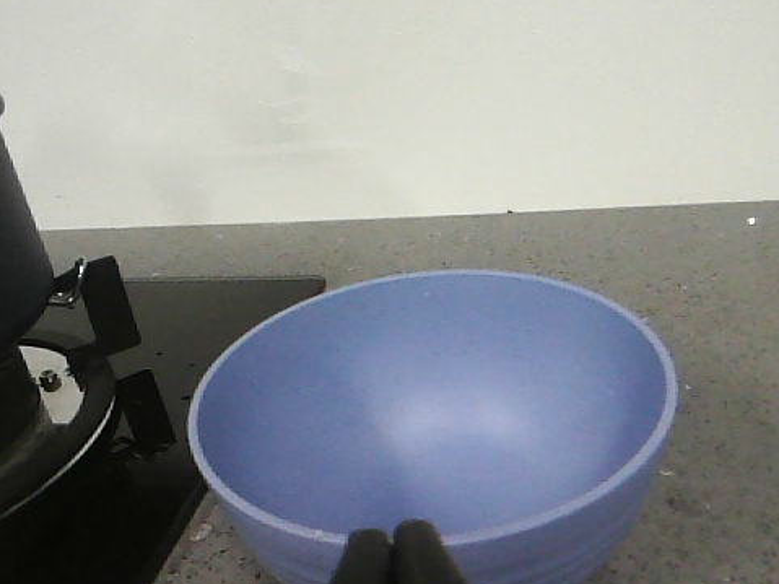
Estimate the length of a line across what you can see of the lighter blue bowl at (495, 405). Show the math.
True span ~ 13.5 cm
Edge pixels: (191, 410), (655, 464)
Apparent span = sqrt((655 - 191)**2 + (464 - 410)**2) = 467 px
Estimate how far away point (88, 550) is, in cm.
30.1
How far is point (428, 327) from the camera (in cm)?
31.5
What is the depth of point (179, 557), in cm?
29.9
